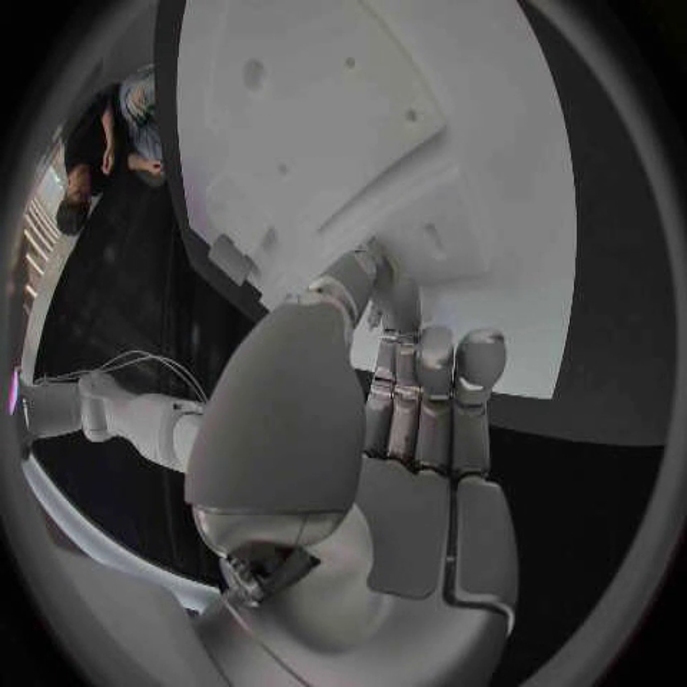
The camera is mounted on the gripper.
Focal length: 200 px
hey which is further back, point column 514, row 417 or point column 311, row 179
Point column 514, row 417

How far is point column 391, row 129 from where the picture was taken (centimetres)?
Approximately 6.4 centimeters

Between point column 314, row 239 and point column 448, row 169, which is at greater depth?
Point column 314, row 239

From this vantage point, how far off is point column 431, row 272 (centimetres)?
Approximately 11.5 centimeters

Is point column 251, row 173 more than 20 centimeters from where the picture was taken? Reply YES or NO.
NO

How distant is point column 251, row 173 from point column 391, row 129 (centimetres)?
Approximately 11.2 centimeters

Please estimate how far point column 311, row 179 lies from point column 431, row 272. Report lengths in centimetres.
Approximately 9.0 centimeters

